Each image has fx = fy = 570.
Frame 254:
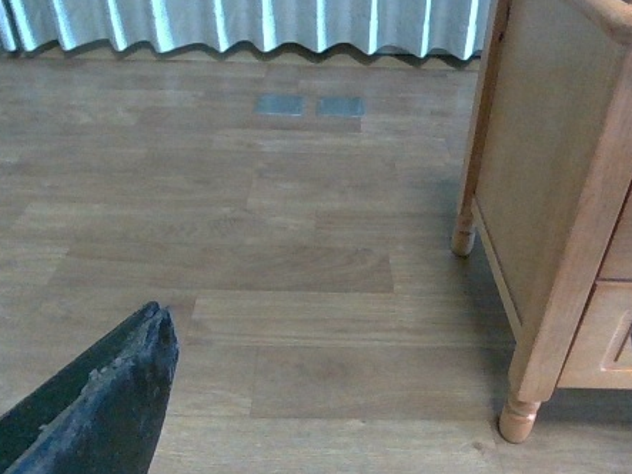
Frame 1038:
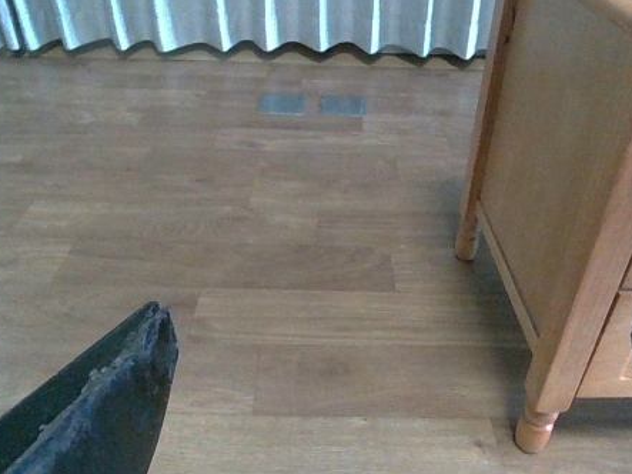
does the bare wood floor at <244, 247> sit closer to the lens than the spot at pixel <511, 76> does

no

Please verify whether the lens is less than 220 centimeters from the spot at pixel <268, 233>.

yes

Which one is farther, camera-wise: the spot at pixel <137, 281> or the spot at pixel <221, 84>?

the spot at pixel <221, 84>

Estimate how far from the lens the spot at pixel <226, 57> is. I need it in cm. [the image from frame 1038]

approximately 193.7 centimeters

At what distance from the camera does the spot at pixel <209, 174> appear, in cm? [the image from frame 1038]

approximately 126.6 centimeters

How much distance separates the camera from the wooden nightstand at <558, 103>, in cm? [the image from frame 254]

approximately 54.6 centimeters

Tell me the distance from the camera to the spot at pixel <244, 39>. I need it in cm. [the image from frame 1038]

approximately 191.8 centimeters

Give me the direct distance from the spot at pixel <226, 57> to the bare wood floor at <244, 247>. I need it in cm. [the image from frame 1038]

approximately 111.5 centimeters

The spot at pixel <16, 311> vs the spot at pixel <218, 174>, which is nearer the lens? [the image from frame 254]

the spot at pixel <16, 311>

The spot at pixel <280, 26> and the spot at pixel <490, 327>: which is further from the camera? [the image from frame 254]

the spot at pixel <280, 26>

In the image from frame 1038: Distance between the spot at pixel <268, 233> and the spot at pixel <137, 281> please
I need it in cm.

approximately 25.0 centimeters

